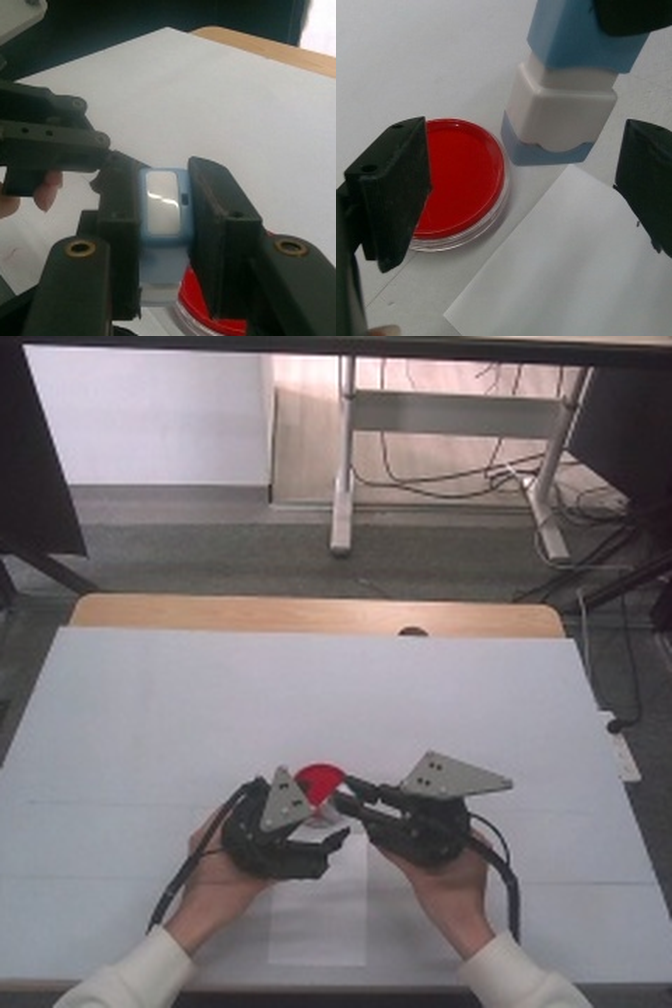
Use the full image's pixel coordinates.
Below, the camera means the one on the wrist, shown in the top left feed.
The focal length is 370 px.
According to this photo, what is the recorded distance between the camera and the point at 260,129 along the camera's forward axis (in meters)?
0.355

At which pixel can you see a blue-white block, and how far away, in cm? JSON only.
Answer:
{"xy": [162, 204], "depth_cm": 9.3}

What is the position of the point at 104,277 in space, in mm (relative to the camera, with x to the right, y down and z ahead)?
(-11, 19, 62)

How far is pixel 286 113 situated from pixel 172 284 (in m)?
0.309

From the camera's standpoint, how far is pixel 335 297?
60 mm

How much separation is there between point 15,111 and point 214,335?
14.6cm

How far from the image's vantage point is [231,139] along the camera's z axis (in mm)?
344

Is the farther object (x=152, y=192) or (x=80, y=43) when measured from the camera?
(x=80, y=43)

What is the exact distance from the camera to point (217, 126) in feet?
1.195

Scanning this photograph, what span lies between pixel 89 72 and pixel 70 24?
800 millimetres

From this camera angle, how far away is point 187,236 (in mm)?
90

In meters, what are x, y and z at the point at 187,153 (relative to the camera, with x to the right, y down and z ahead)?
(0.016, -0.013, 0.333)

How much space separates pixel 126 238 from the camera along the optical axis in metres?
0.076

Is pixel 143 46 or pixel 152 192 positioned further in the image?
pixel 143 46

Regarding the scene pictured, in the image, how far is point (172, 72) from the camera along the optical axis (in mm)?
467

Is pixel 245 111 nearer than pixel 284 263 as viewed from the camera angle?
No

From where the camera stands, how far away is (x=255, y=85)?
42.4 cm

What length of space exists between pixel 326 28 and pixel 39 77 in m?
1.461
